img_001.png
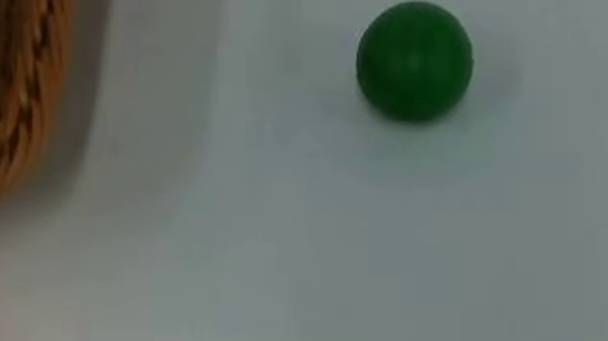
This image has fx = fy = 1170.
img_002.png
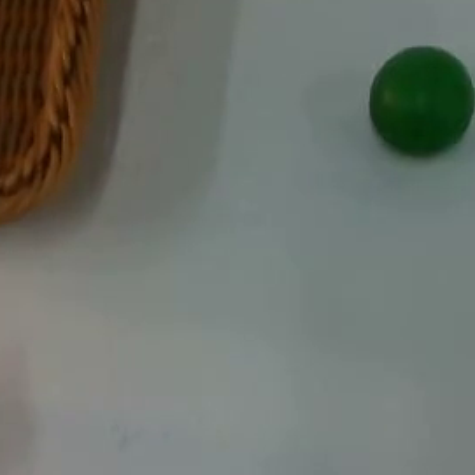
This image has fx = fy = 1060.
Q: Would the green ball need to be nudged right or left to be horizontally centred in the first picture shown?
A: Left.
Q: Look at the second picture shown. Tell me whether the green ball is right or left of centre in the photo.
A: Right.
